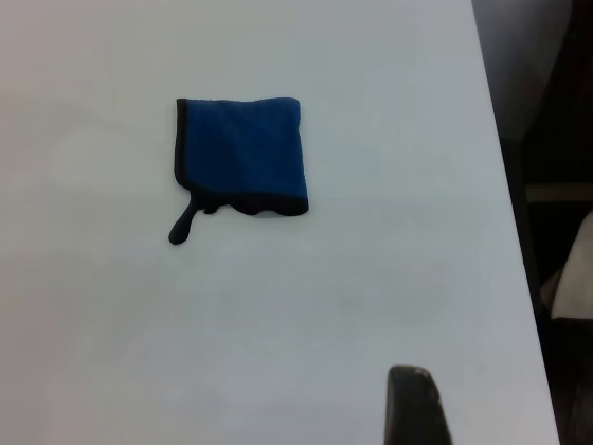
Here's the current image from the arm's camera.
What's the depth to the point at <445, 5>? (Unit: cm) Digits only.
67.5
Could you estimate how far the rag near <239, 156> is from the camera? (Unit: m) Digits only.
0.564
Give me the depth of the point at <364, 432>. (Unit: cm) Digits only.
45.7
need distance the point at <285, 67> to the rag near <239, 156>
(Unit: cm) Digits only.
11.8
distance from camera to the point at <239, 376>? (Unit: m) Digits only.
0.473
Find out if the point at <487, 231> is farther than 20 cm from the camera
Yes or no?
yes
